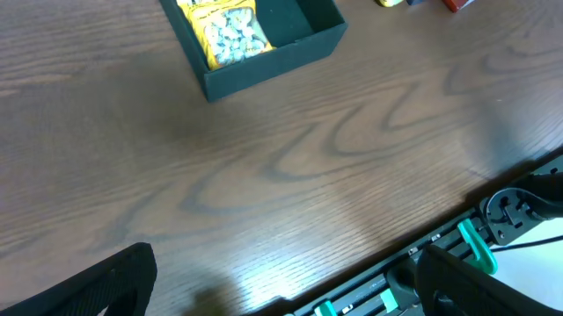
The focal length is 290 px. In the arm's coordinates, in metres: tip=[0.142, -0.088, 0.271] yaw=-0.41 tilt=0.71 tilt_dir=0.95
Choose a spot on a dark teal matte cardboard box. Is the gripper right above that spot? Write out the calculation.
Dark teal matte cardboard box: at (303, 25)
Going straight down, the gripper lands at: (240, 234)
Gap right in the picture ≈ 0.082 m
Gap up in the picture ≈ 0.320 m
Picture right, in the arm's axes = (cos(yaw), sin(yaw)) = (cos(-0.41), sin(-0.41)) = (0.917, -0.399)
Picture up, in the arm's axes = (-sin(yaw), cos(yaw)) = (0.399, 0.917)
Move = gap right × picture right + gap up × picture up = 0.082 × (0.917, -0.399) + 0.320 × (0.399, 0.917) = (0.203, 0.261) m
Goal = tip + move = (0.142, -0.088) + (0.203, 0.261) = (0.345, 0.173) m
Distance to move = √(0.203² + 0.261²) = 0.331 m
Lined up (within 0.02 m)? 0.331 ≥ 0.02, so no
